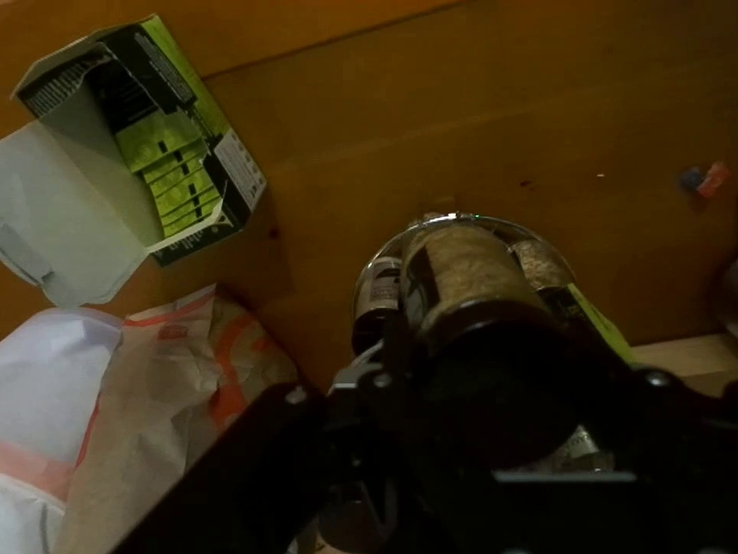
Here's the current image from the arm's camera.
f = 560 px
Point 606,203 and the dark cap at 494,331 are 33.2 cm apart.
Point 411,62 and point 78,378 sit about 35.7 cm from each other.
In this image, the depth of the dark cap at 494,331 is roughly 13.7 cm.
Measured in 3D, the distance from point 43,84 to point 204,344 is 20.7 cm.
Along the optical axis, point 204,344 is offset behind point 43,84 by 11.6 cm.
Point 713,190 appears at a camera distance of 40.7 cm.
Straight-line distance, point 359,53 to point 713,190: 27.4 cm.
